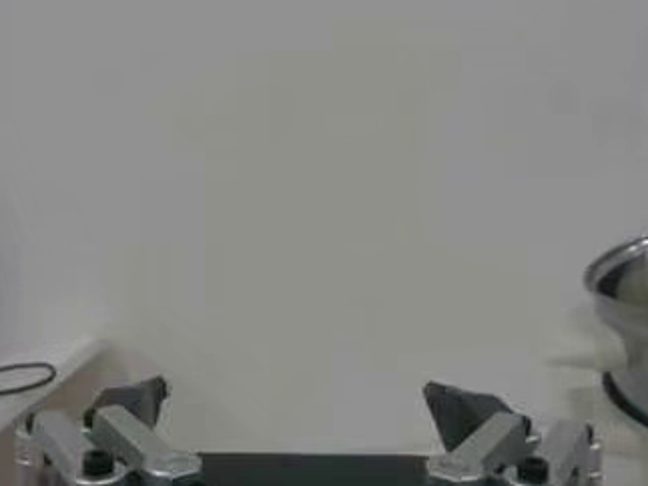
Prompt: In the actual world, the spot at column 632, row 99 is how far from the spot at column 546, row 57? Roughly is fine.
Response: 4 in

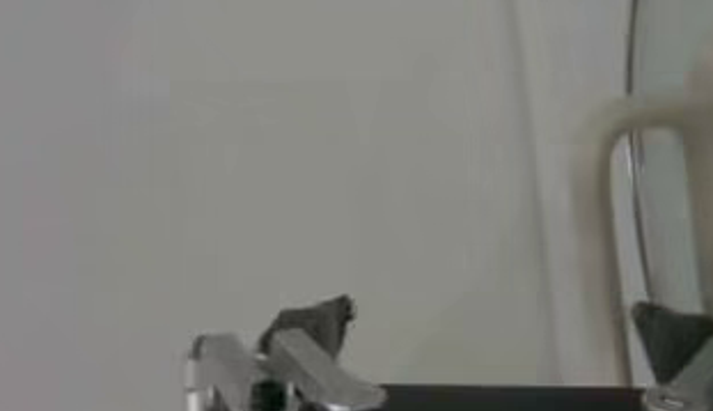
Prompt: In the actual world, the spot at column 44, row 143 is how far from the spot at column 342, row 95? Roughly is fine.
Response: 9 in

